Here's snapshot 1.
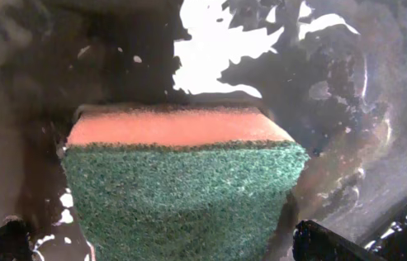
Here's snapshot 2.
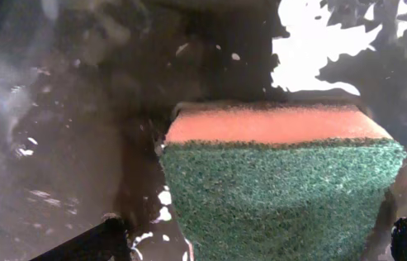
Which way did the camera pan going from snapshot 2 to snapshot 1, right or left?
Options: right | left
right
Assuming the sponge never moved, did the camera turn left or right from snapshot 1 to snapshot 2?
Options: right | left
left
